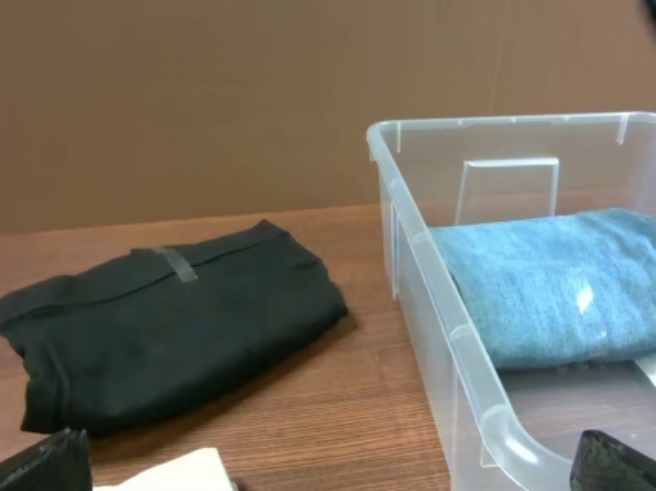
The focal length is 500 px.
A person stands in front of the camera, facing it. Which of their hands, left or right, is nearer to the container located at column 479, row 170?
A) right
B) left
B)
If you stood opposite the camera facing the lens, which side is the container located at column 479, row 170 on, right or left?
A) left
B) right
A)
